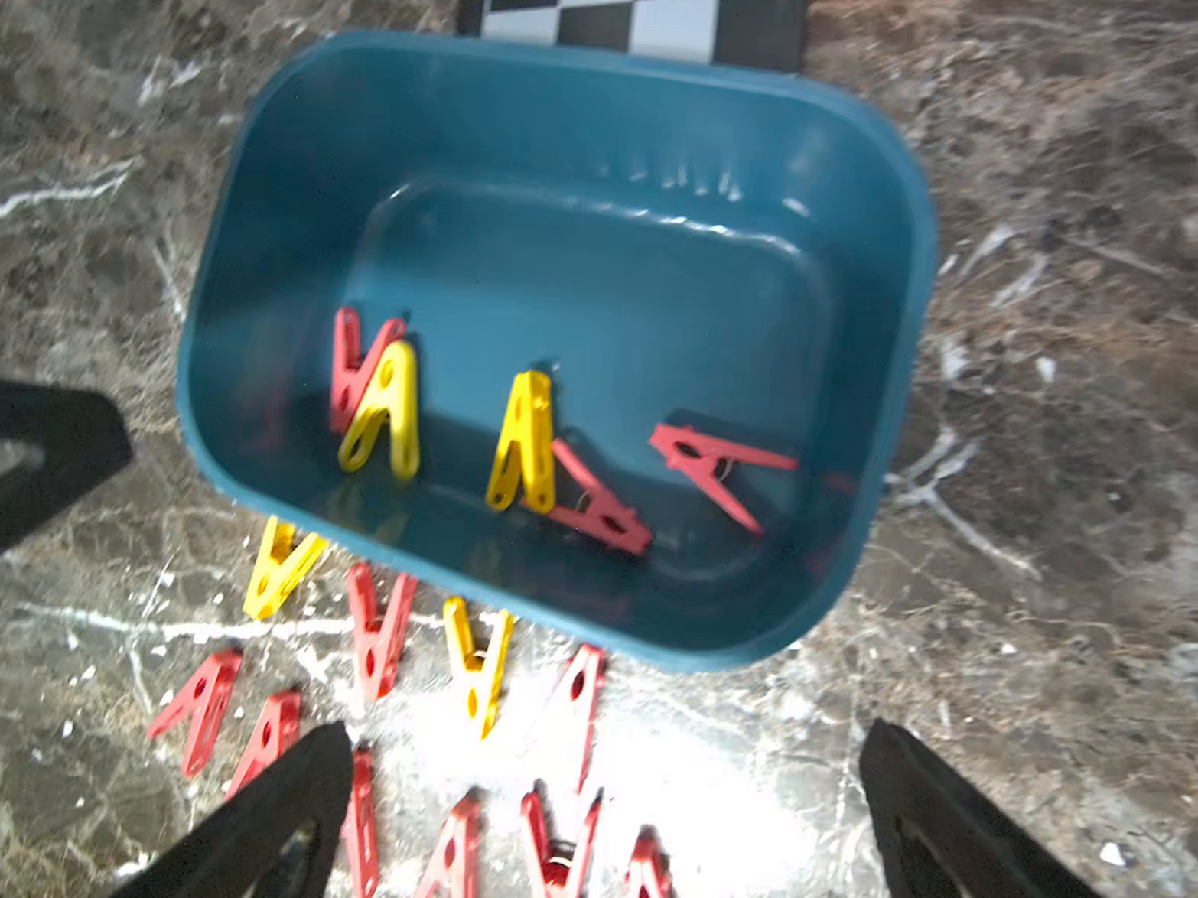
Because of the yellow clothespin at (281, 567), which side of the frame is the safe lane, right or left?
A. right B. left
A
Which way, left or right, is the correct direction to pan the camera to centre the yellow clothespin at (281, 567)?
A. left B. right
A
